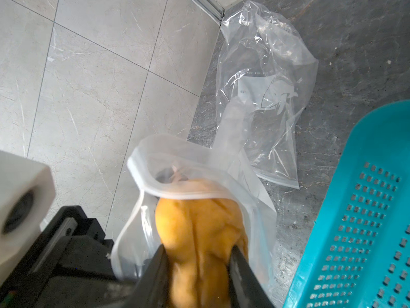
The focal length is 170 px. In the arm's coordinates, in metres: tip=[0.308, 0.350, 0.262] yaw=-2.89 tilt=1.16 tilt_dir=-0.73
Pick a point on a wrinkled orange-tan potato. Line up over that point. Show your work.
Wrinkled orange-tan potato: at (198, 221)
Going straight down, the gripper lands at: (312, 244)
Gap right in the image ≈ 0.016 m (measured in the arm's xy plane; from this camera angle, the point appears left of the landing spot)
Gap up in the image ≈ 0.014 m
Image right, in the arm's axes = (cos(yaw), sin(yaw)) = (cos(-2.89), sin(-2.89)) = (-0.969, -0.249)
Image up, in the arm's axes = (-sin(yaw), cos(yaw)) = (0.249, -0.969)
Move = gap right * image right + gap up * image up = 0.016 * (-0.969, -0.249) + 0.014 * (0.249, -0.969) = (-0.012, -0.018) m
Goal = tip + move = (0.308, 0.350) + (-0.012, -0.018) = (0.296, 0.332) m
Distance to move = sqrt((-0.012)^2 + (-0.018)^2) = 0.022 m
Already lined up (within 0.02 m)? 0.022 >= 0.02, so no
